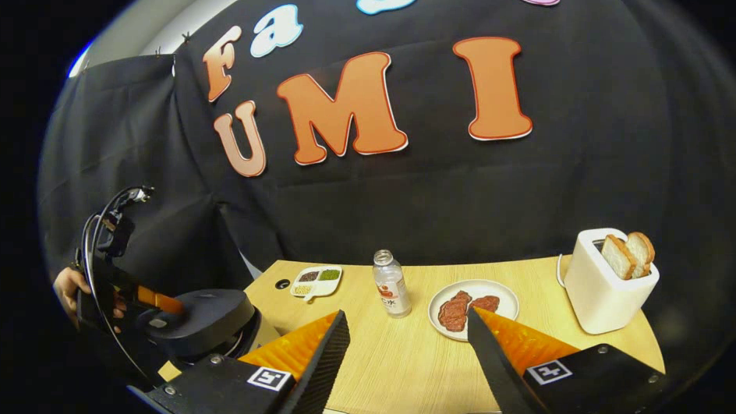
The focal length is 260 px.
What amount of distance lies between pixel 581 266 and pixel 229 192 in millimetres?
1211

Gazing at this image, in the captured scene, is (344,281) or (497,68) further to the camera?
(344,281)

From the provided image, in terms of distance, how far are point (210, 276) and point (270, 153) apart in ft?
2.39

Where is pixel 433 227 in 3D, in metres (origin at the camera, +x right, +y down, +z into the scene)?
(0.187, 0.067, 0.693)

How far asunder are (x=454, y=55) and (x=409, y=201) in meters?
0.46

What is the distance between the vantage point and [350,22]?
50.6 cm

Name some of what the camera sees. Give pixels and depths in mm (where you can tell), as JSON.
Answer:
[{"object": "rice cooker", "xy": [205, 314]}, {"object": "wooden table", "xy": [408, 354], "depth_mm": 405}, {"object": "toaster", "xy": [603, 284], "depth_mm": 246}, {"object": "divided grain dish", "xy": [316, 280], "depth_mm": 728}, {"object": "small bottle", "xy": [390, 282], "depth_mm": 473}]

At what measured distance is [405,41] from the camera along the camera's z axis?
1.618ft

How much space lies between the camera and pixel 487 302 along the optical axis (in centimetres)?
46.8

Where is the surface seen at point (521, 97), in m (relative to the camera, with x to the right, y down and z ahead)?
(0.357, -0.300, 0.460)

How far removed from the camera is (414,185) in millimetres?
659

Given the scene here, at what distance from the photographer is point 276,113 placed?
2.315ft

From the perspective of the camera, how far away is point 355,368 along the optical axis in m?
0.39

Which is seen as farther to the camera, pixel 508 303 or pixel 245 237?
pixel 245 237

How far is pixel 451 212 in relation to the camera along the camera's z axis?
0.66 metres

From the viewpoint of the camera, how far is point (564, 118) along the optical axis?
17.08 inches

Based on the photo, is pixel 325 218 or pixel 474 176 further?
pixel 325 218

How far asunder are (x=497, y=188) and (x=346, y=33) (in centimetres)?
63.6
